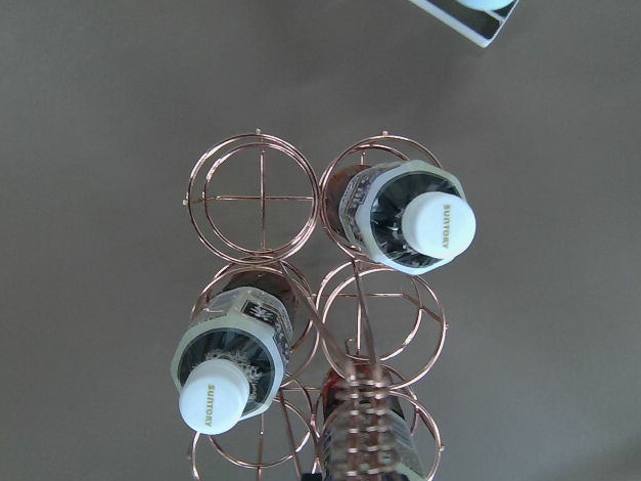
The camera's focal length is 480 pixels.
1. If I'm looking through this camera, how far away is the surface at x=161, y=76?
about 45.1 centimetres
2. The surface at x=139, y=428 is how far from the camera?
about 45.7 centimetres
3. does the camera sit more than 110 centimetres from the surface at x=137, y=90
no
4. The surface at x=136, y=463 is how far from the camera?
about 45.8 centimetres
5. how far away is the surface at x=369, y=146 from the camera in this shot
about 44.1 centimetres
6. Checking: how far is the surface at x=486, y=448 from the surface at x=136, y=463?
about 33.5 centimetres
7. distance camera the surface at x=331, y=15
about 44.4 centimetres
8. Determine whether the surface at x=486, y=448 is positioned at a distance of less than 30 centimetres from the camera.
no
